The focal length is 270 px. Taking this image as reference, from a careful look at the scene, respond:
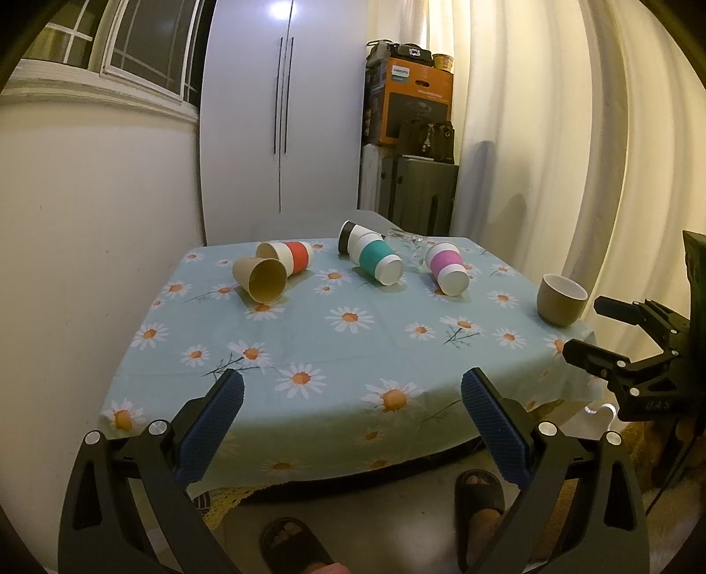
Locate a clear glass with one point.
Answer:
[406, 247]

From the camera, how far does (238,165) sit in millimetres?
1381

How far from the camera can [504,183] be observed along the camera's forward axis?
99.1cm

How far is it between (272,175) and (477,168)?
114.4 cm

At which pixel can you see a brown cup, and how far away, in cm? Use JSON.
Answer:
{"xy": [261, 278], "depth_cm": 40.3}

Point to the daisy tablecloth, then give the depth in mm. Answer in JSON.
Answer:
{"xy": [309, 336], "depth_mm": 349}

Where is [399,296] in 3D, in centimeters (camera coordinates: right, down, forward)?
(7.7, 0.1, 45.4)

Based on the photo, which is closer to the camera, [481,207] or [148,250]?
[148,250]

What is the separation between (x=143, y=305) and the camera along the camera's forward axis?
777mm

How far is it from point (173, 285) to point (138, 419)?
0.30 meters

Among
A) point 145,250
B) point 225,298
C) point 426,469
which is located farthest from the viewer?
point 145,250

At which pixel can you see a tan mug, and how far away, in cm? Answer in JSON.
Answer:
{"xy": [561, 299], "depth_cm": 36.0}

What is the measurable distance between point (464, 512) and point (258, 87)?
200.0cm

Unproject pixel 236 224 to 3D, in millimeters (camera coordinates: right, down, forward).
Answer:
(-738, -444, 1564)

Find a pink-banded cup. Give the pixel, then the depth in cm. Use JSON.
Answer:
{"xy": [446, 268], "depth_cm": 44.7}

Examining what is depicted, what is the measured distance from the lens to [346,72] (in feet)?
4.07

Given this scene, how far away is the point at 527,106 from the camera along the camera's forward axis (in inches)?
29.78

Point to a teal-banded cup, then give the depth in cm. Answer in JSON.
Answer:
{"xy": [377, 261], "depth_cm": 46.4}

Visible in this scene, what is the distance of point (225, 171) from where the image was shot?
54.15 inches

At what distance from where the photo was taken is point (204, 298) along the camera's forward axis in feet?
1.34

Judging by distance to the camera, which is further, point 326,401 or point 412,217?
point 412,217

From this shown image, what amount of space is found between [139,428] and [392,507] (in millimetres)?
532

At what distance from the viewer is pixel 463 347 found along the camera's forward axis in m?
0.34
